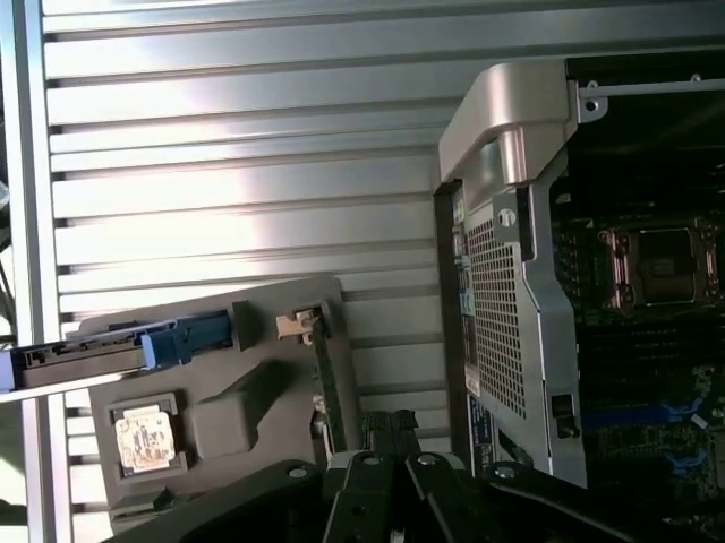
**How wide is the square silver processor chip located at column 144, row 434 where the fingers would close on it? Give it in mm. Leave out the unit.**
45

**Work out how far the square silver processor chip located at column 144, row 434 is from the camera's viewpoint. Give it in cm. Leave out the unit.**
34.8

